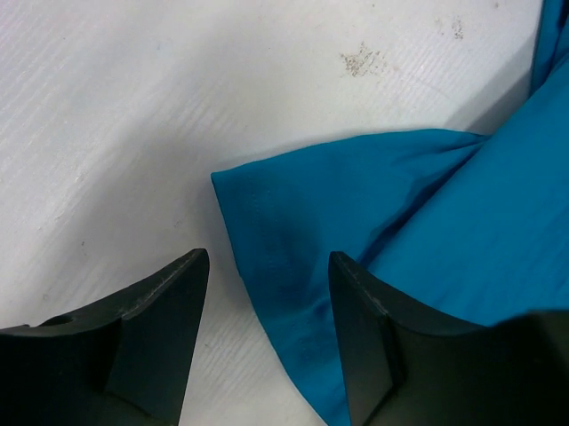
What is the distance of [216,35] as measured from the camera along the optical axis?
0.464 ft

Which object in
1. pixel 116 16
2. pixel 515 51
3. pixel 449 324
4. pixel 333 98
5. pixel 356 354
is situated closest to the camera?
pixel 449 324

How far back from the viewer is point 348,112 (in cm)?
16.3

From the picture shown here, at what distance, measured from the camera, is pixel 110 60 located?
0.13 m

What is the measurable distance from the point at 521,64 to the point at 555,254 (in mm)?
114

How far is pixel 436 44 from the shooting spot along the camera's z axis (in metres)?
0.17

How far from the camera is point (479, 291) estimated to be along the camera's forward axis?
0.659ft

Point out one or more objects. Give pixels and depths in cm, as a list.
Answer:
- cloth (293, 256): 16.5 cm

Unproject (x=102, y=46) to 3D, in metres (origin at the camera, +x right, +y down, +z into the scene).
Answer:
(-0.068, -0.066, 0.131)

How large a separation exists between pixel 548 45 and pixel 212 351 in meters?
0.24

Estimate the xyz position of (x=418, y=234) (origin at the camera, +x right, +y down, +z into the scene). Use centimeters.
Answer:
(7.0, 0.8, 17.5)

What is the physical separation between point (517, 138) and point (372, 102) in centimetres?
7.8

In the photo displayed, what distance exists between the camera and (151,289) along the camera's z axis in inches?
3.83

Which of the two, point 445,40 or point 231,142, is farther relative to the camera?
point 445,40

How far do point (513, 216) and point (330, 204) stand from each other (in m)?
0.11

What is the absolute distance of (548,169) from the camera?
0.19 metres

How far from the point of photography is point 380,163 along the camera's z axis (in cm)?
16.8

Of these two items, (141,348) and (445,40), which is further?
(445,40)
